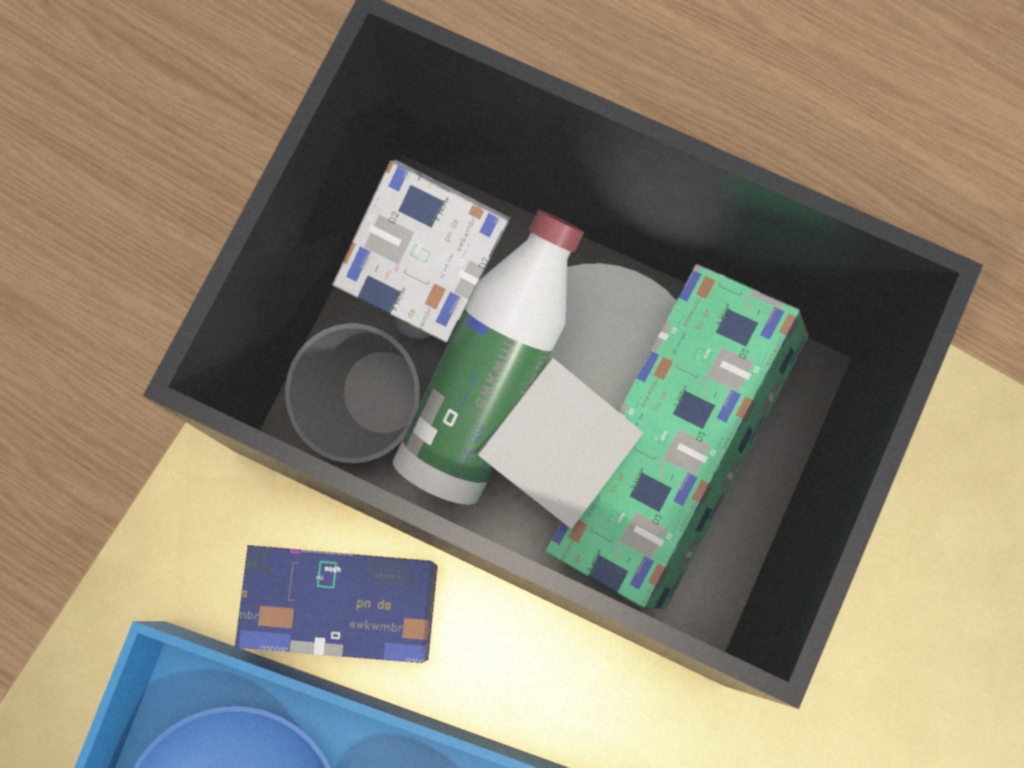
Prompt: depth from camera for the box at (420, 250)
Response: about 0.72m

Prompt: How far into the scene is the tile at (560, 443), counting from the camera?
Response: about 0.73m

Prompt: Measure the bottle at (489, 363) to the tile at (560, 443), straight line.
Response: about 0.07m

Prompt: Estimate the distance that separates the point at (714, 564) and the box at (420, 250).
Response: about 0.31m

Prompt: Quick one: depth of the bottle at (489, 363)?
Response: about 0.71m

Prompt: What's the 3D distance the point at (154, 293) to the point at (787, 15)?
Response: about 0.95m

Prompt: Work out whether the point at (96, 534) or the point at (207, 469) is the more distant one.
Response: the point at (96, 534)

